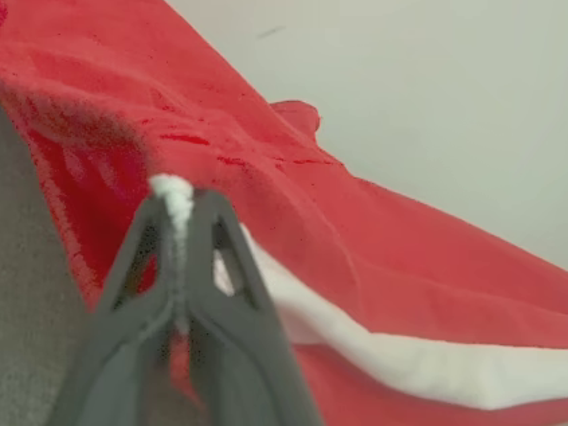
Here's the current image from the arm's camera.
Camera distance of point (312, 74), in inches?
It's 21.6 inches away.
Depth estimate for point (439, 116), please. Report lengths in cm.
61.2 centimeters, roughly.
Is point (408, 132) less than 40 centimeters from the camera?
no
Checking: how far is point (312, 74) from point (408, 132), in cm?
I get 11.8 centimeters.
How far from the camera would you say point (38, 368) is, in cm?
Maybe 14.8 centimeters.
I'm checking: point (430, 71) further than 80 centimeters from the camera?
no
